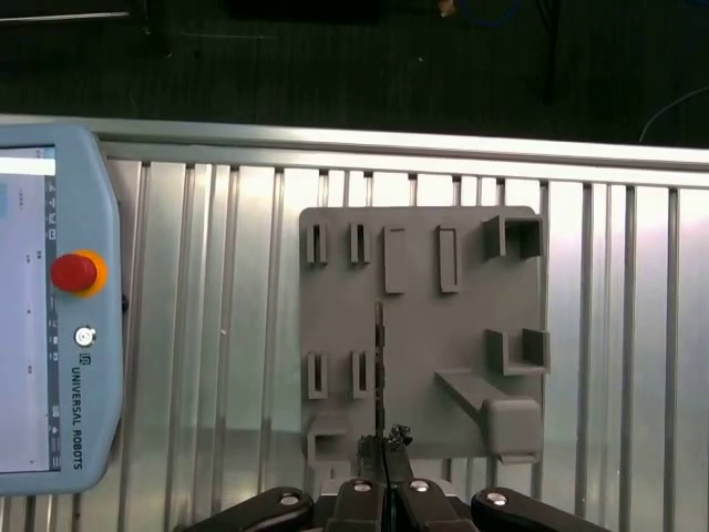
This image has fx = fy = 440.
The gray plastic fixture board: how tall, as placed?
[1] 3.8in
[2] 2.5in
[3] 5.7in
[3]
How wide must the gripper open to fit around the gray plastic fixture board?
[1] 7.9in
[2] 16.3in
[1]
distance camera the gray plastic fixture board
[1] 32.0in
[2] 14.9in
[2]
